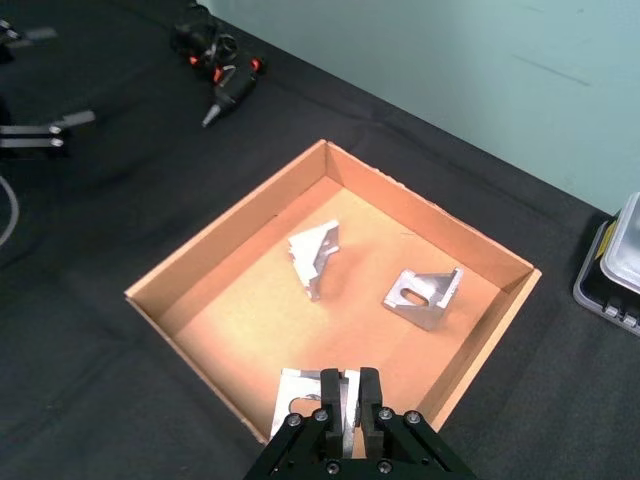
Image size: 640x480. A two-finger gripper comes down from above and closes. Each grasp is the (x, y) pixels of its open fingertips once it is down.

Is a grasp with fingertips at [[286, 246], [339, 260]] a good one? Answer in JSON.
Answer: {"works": true}

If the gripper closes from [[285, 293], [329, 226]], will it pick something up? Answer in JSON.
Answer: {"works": true}

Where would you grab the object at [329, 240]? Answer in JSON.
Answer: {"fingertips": [[278, 254], [334, 270]]}

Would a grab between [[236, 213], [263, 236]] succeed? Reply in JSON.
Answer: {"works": true}

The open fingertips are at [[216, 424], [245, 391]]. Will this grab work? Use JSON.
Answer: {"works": true}

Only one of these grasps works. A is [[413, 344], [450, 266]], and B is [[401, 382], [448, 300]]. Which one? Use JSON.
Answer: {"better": "A", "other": "finger_hits_object"}

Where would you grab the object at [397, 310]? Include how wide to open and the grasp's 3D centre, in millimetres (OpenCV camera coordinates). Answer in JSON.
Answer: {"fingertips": [[385, 336], [467, 272]], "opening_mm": 84, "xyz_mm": [79, 45, 284]}

